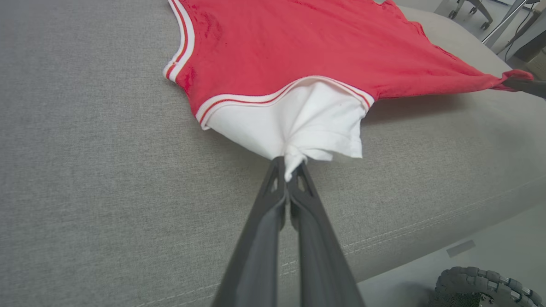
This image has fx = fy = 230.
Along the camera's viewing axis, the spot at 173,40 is twenty-five centimetres out.
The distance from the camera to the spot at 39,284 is fourteen centimetres.
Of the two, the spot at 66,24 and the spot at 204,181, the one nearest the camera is the spot at 204,181.
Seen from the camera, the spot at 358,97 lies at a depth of seventeen centimetres.
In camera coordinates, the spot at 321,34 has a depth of thirty-one centimetres.
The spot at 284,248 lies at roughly eighteen centimetres from the camera.
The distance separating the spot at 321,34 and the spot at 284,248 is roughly twenty-nine centimetres.
